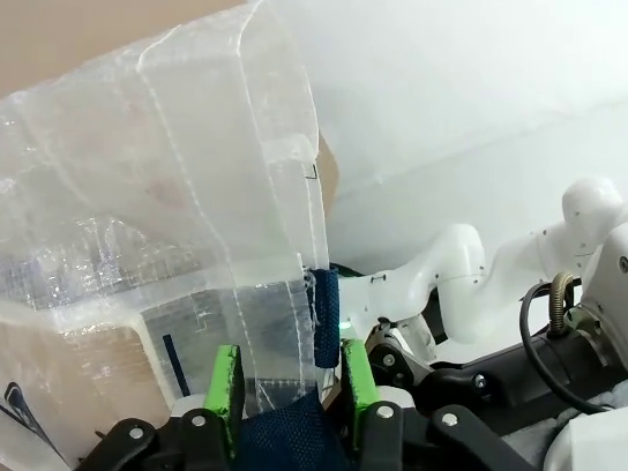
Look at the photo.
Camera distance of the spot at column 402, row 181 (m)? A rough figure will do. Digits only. 1.7
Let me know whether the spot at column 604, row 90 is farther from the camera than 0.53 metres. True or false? True
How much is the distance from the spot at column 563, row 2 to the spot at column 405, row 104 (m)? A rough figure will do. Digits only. 0.7
